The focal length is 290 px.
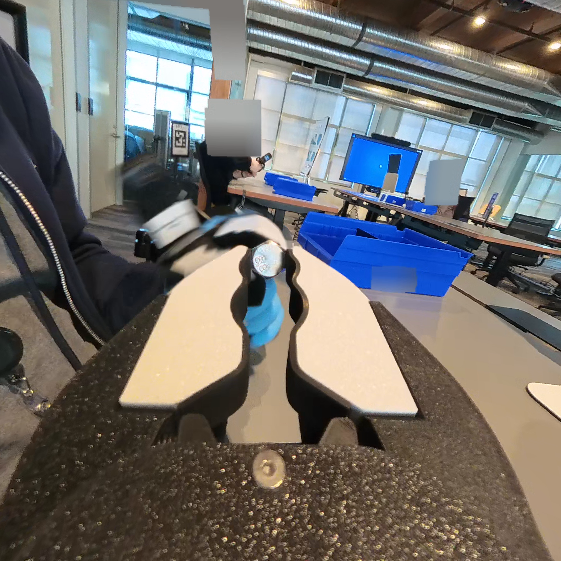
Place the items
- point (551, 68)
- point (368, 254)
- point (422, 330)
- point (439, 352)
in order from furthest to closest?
point (551, 68)
point (368, 254)
point (422, 330)
point (439, 352)

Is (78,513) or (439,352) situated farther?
(439,352)

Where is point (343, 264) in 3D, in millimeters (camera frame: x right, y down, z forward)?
(114, -32, 533)

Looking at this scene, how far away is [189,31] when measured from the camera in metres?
4.120

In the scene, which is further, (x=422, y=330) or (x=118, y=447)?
(x=422, y=330)

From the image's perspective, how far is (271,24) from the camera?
389.2 cm

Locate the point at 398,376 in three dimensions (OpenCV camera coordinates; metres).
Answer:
(0.029, 0.023, 0.074)

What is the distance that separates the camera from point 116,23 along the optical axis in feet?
10.090

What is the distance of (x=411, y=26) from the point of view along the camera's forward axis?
401.1 cm

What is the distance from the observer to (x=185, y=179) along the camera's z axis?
3.563 meters

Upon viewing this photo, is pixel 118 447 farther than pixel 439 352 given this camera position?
No

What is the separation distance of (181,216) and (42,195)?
12.9cm

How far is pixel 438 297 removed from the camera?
2.055 ft

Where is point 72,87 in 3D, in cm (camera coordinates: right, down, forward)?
(-186.5, -173.0, 239.0)

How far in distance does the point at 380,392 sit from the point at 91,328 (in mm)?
295

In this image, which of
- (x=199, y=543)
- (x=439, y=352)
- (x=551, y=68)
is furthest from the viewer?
(x=551, y=68)

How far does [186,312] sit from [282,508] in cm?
5.6

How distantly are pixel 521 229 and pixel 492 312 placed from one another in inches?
183.84

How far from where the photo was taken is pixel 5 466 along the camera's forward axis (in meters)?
0.170

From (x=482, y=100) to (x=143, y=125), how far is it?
5760mm

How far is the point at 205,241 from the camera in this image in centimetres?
22.9

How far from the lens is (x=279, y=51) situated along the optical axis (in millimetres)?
4490

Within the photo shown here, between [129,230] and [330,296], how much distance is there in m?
3.389
